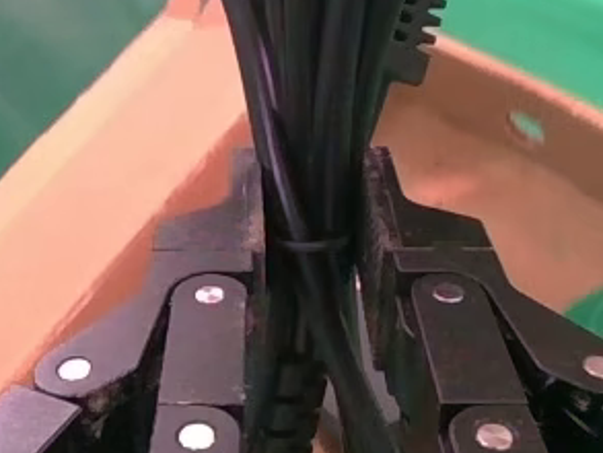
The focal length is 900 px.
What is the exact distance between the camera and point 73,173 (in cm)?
45.6

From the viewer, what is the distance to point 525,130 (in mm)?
360

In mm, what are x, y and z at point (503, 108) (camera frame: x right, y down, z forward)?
(80, -48, 359)

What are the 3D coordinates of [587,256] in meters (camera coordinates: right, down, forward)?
(0.110, 0.011, 0.353)

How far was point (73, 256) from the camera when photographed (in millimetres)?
378

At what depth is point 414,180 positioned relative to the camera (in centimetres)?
38.7

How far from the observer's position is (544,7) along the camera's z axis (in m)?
0.413

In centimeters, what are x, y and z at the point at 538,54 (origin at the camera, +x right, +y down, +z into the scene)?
(10.5, -7.7, 40.2)

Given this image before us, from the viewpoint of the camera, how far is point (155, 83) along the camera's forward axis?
0.469 m

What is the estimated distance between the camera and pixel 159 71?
18.98 inches

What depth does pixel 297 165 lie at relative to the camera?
0.149m

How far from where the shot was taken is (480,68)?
13.84 inches
